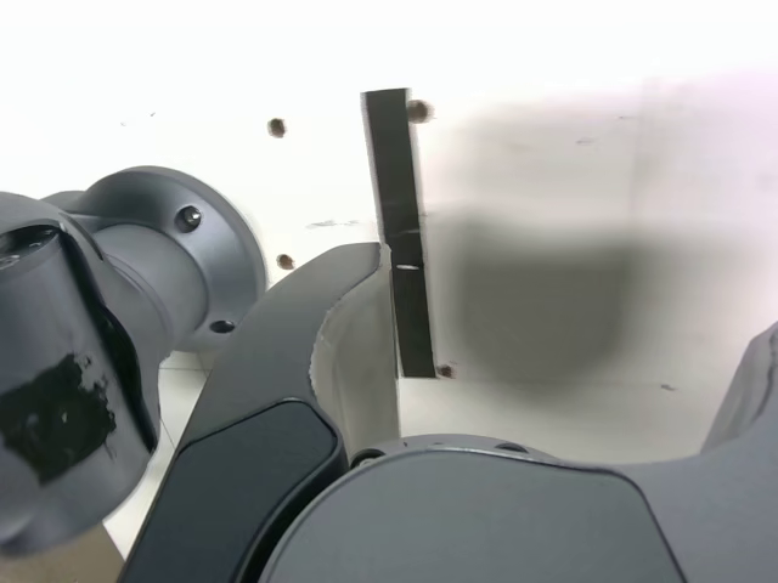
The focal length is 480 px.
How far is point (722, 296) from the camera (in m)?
0.211
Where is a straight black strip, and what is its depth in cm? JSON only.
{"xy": [400, 231], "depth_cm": 22.5}
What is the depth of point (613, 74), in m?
0.178
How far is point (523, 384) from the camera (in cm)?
25.5
